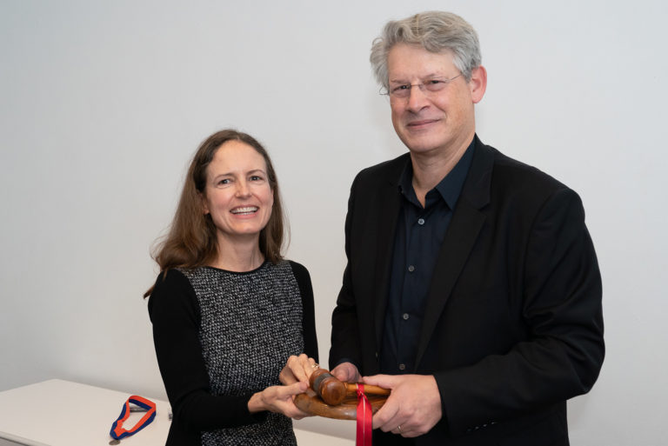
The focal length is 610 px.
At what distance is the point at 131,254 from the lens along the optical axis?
11.6 feet

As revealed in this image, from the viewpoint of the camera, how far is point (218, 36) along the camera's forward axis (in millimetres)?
3109

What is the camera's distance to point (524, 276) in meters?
1.41

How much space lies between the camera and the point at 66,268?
378 centimetres

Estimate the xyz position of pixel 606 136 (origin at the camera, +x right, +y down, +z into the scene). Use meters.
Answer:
(1.01, -0.32, 2.25)

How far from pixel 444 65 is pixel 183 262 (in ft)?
3.11

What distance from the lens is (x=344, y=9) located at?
108 inches

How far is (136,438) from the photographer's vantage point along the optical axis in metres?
2.72

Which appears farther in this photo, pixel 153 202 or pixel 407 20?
pixel 153 202

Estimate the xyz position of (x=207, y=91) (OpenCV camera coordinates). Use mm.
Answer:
(-665, -691, 3188)

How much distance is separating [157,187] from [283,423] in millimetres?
1943

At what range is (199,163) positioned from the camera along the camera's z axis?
1865mm

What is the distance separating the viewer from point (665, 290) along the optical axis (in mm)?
2193

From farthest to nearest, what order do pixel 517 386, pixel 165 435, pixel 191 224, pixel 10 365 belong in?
1. pixel 10 365
2. pixel 165 435
3. pixel 191 224
4. pixel 517 386

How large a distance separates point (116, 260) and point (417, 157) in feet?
8.19

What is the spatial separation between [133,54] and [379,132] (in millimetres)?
1585

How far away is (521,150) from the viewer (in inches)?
95.3

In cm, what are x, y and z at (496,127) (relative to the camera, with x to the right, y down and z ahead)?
(66, -39, 247)

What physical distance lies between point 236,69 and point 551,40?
153 centimetres

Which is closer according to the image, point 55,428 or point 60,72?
point 55,428

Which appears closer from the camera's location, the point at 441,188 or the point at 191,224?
the point at 441,188

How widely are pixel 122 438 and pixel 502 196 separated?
2129mm

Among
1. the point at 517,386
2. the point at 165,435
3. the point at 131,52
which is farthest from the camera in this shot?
the point at 131,52
